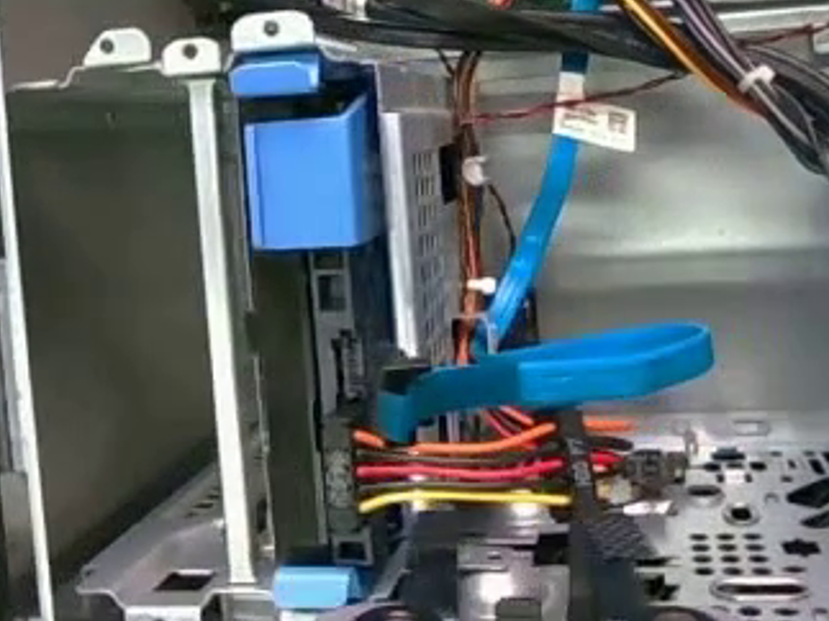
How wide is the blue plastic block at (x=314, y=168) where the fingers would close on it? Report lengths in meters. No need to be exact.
0.03 meters
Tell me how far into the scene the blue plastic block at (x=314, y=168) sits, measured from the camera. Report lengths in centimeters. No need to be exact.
21 centimeters
